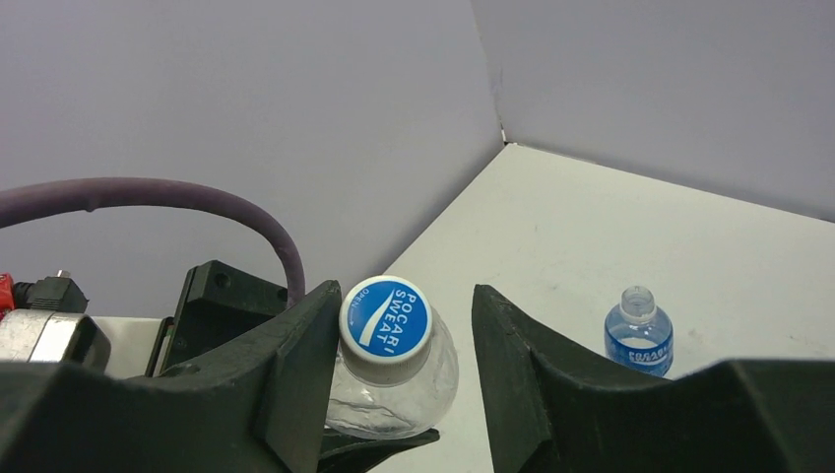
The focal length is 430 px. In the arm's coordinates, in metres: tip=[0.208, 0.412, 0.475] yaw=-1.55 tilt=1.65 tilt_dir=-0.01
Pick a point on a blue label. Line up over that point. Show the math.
Blue label: at (387, 310)
Spot straight below the gripper: below the image
Error right in the image ≈ -0.002 m
Error up in the image ≈ -0.016 m, ignoring height (the point only appears above the landing spot because of the viewpoint)
Image right, in the arm's axes = (cos(yaw), sin(yaw)) = (cos(-1.55), sin(-1.55)) = (0.021, -1.000)
Image up, in the arm's axes = (-sin(yaw), cos(yaw)) = (1.000, 0.021)
Move = error right × image right + error up × image up = -0.002 × (0.021, -1.000) + (-0.016) × (1.000, 0.021) = (-0.016, 0.002) m
Goal = tip + move = (0.208, 0.412) + (-0.016, 0.002) = (0.192, 0.414) m
Length of the move = √((-0.016)² + 0.002²) = 0.016 m
Lined up before the move (within 0.02 m)? 0.016 < 0.02, so yes
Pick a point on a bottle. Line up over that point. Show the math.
Bottle: at (639, 325)
Spot straight below the gripper: below the image
Error right in the image ≈ 0.130 m
Error up in the image ≈ 0.131 m
Image right, in the arm's axes = (cos(yaw), sin(yaw)) = (cos(-1.55), sin(-1.55)) = (0.021, -1.000)
Image up, in the arm's axes = (-sin(yaw), cos(yaw)) = (1.000, 0.021)
Move = error right × image right + error up × image up = 0.130 × (0.021, -1.000) + 0.131 × (1.000, 0.021) = (0.134, -0.127) m
Goal = tip + move = (0.208, 0.412) + (0.134, -0.127) = (0.342, 0.285) m
Length of the move = √(0.134² + (-0.127)²) = 0.185 m
Lined up before the move (within 0.02 m)? 0.185 ≥ 0.02, so no
